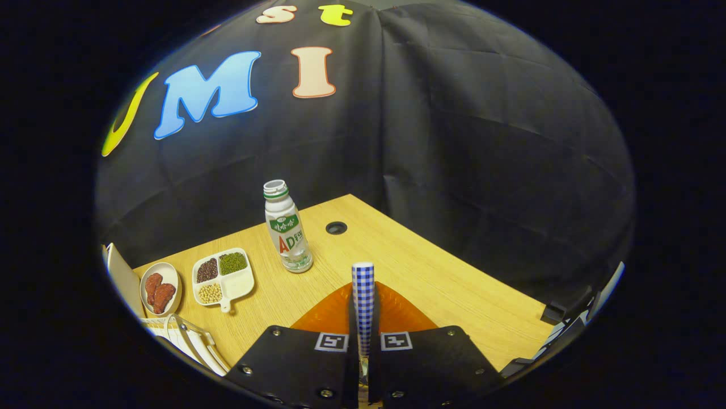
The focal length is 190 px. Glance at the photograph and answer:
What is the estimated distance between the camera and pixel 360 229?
447 millimetres

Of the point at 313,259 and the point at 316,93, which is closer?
the point at 313,259

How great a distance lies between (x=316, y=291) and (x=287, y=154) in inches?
19.89

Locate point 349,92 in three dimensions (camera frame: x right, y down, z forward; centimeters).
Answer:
(-7.3, -55.2, 60.0)

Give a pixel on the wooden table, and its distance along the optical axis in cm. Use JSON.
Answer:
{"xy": [453, 284], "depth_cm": 28.6}

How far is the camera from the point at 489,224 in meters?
0.61

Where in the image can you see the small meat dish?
[161, 287]

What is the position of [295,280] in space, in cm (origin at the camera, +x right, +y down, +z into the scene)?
(-13.2, 14.5, 30.2)

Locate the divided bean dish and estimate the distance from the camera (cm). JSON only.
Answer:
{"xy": [223, 275], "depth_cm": 26.6}

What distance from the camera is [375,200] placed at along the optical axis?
2.892ft

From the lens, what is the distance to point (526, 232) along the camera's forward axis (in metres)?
0.51

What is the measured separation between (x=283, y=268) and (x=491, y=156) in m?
0.73

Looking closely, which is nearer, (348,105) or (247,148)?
(247,148)

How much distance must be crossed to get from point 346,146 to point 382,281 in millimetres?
593

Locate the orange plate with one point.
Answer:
(397, 312)

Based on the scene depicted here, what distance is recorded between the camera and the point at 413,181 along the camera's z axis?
2.466 feet

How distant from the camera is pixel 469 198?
2.113 ft

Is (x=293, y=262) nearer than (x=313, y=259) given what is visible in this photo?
Yes

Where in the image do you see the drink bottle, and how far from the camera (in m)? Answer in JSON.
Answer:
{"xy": [287, 227], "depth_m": 0.258}

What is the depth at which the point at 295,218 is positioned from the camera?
0.872 ft

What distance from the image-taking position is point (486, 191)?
0.58 meters

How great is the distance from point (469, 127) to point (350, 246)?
60.9 centimetres
